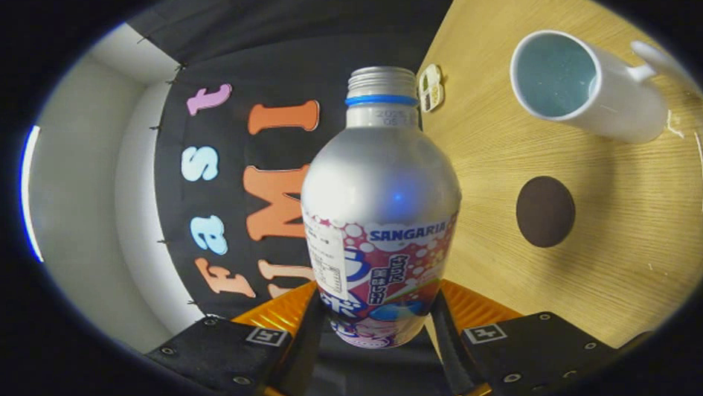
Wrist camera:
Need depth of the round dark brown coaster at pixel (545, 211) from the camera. 17.5 centimetres
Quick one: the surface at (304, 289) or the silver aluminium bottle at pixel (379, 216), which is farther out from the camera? The surface at (304, 289)
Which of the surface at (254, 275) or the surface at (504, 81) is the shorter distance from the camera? The surface at (504, 81)
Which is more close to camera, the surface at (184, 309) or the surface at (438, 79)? The surface at (438, 79)
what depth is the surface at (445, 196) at 7.9 centimetres
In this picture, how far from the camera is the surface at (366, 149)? 7.9 centimetres
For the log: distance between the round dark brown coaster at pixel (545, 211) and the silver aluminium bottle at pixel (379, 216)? 20.0 centimetres
